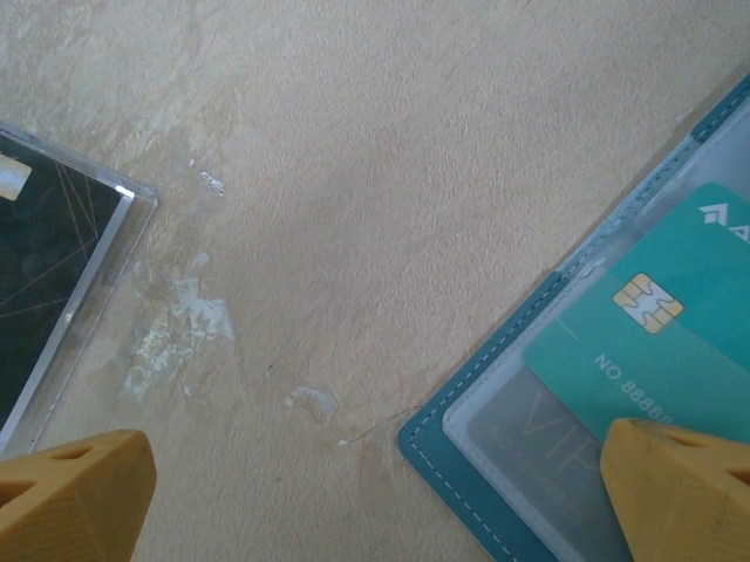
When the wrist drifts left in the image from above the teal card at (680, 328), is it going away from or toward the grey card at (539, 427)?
toward

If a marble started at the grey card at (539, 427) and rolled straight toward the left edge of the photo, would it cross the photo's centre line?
yes

